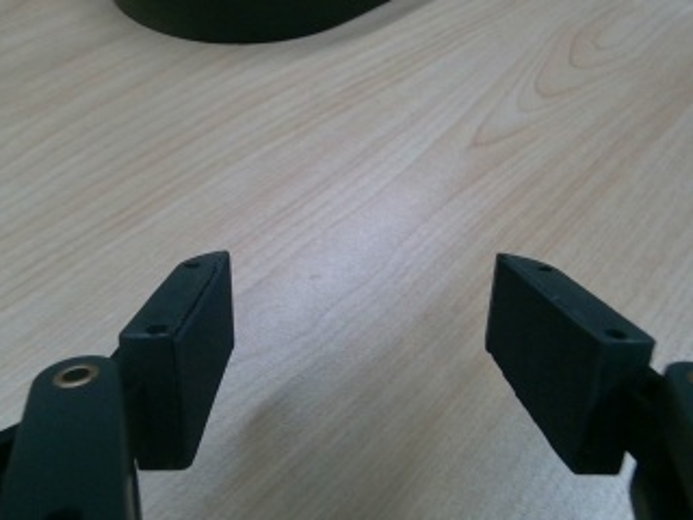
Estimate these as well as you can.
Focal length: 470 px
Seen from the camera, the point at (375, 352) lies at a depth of 129 mm.
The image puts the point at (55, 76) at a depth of 191 mm.
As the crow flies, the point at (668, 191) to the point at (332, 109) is 125 mm.
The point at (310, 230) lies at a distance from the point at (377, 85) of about 83 mm.
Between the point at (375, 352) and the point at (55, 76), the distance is 178 mm.
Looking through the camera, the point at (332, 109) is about 188 mm away.
